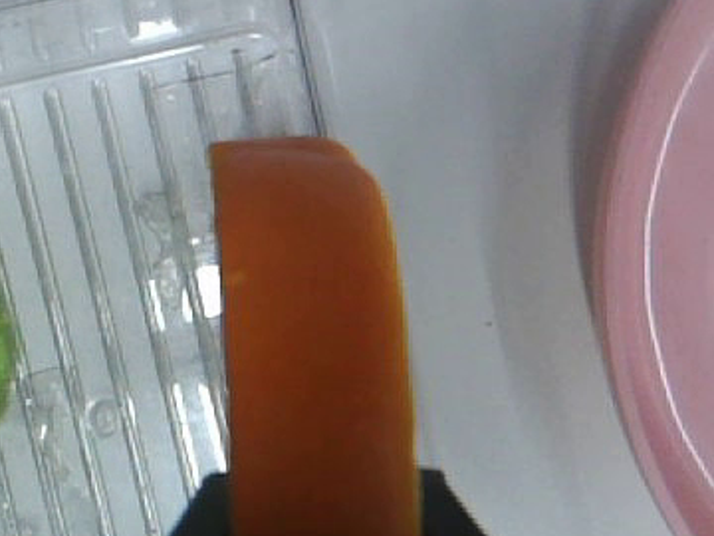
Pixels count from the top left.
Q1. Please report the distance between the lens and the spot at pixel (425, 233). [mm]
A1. 227

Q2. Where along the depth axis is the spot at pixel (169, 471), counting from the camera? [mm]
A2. 229

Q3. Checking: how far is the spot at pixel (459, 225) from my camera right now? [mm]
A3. 227

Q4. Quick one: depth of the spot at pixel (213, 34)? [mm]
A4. 221

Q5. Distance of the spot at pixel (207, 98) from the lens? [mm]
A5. 223

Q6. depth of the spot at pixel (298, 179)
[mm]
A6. 100

